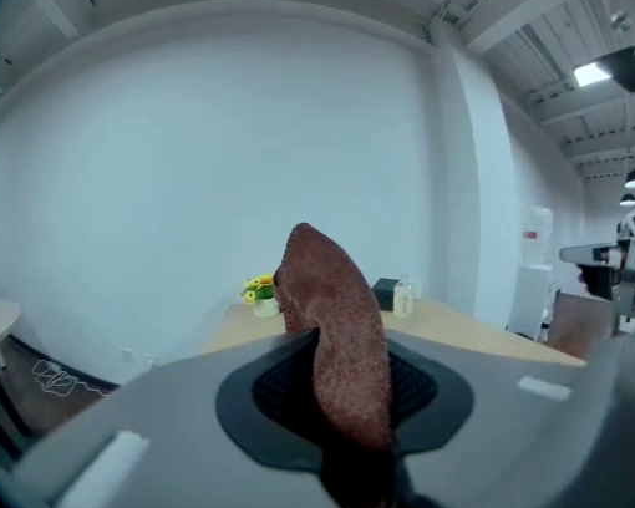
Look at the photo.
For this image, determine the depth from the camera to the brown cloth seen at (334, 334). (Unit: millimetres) 88 mm
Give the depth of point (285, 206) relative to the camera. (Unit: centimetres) 88.4 cm
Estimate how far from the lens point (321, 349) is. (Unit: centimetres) 8.9 cm
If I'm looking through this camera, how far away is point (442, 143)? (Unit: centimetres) 99.8 cm
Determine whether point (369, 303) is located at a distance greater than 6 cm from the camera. yes
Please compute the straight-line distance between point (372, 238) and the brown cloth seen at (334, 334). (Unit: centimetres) 94.9 cm
